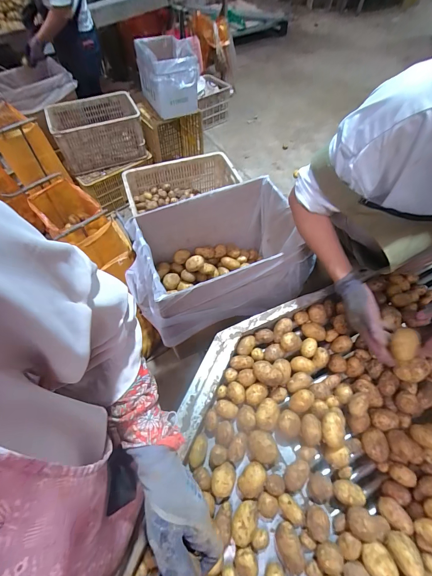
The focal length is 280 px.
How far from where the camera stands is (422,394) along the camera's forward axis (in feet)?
1.779

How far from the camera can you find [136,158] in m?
1.883

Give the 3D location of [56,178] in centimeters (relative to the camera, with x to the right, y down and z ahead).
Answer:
(-66.4, -45.5, 115.0)

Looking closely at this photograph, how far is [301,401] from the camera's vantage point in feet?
1.785

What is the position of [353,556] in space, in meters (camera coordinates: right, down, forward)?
(0.220, 0.428, 0.441)

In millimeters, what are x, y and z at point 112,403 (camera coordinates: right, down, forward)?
(-120, 134, 320)

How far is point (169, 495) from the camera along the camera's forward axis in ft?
1.049

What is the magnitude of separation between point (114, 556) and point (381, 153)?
0.666 m

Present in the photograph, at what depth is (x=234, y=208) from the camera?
81.6 centimetres

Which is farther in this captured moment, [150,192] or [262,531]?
[150,192]

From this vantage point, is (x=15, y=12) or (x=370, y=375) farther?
(x=15, y=12)

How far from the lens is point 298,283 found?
0.759m

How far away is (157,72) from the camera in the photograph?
1.533 m

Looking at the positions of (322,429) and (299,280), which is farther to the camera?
(299,280)

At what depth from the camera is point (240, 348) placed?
61.2cm

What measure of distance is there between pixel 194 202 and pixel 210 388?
0.483 m

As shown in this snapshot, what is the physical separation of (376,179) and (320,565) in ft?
2.042

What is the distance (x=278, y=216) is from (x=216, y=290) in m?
0.296

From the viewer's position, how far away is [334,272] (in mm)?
535

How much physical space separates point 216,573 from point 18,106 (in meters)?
2.543

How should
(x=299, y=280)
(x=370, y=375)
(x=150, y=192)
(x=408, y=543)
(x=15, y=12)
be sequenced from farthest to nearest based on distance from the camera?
(x=15, y=12) > (x=150, y=192) > (x=299, y=280) > (x=370, y=375) > (x=408, y=543)

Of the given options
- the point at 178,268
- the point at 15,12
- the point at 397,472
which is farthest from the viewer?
the point at 15,12

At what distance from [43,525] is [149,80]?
214.0 cm
